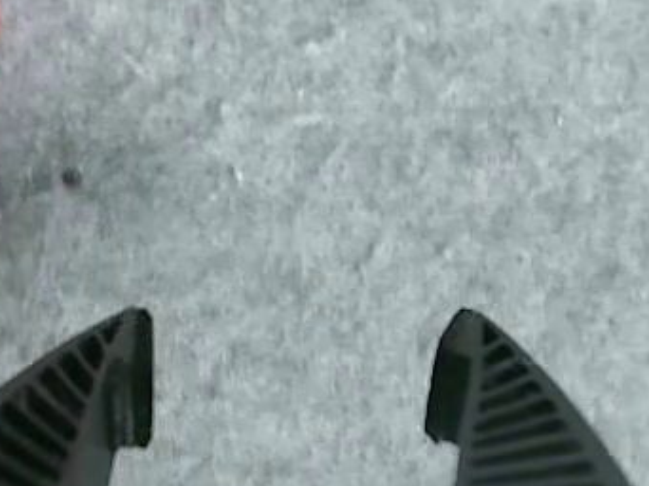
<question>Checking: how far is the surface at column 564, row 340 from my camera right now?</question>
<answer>23.3 centimeters</answer>
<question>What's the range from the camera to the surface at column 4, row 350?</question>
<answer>22.4 centimeters</answer>
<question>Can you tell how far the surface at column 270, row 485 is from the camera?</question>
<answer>22.7 centimeters</answer>
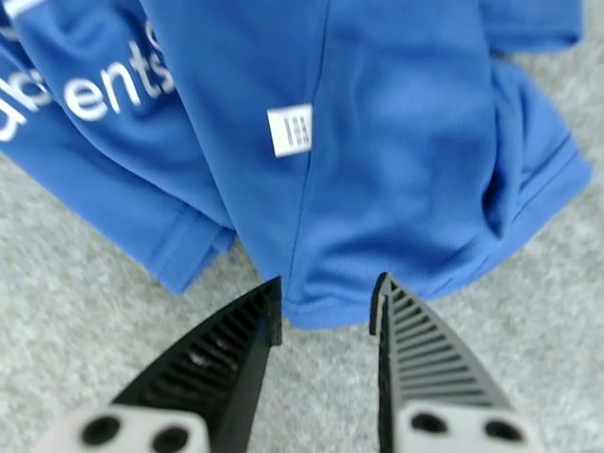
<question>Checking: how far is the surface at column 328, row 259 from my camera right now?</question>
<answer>13.2 centimeters</answer>
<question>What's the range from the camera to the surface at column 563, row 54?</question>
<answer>14.2 centimeters</answer>
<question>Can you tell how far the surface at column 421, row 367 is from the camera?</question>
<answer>8.9 centimeters</answer>
